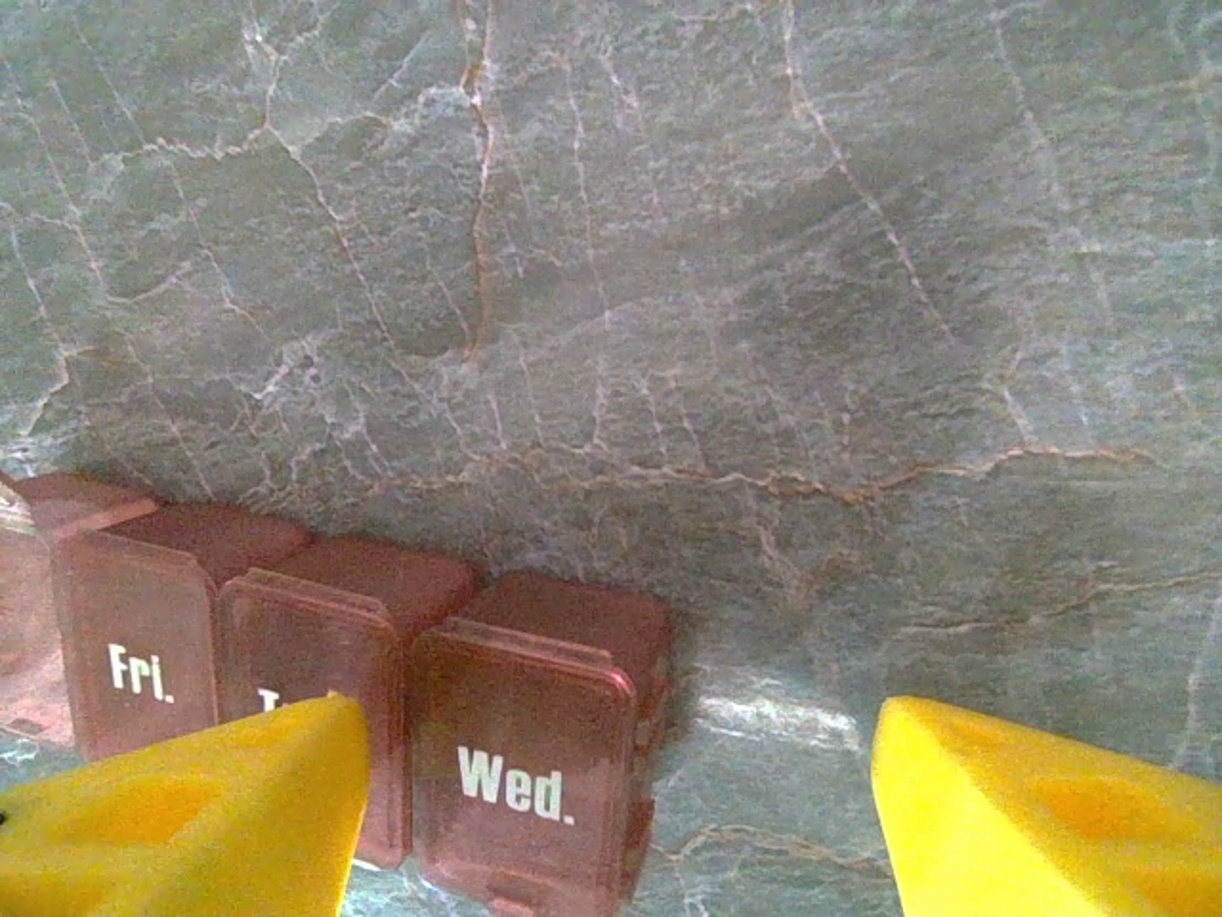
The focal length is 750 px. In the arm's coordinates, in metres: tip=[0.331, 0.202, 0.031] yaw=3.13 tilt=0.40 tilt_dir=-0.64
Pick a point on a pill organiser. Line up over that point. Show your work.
Pill organiser: pixel (535, 707)
Spot straight below the gripper: (621, 733)
Error right in the image ≈ -0.007 m
Error up in the image ≈ 0.007 m
Image right, in the arm's axes = (cos(yaw), sin(yaw)) = (cos(3.13), sin(3.13)) = (-1.000, 0.012)
Image up, in the arm's axes = (-sin(yaw), cos(yaw)) = (-0.012, -1.000)
Move = error right * image right + error up * image up = -0.007 * (-1.000, 0.012) + 0.007 * (-0.012, -1.000) = (0.007, -0.007) m
Goal = tip + move = (0.331, 0.202) + (0.007, -0.007) = (0.338, 0.195) m
Distance to move = sqrt(0.007^2 + (-0.007)^2) = 0.010 m
Lined up already (within 0.02 m)? 0.010 < 0.02, so yes
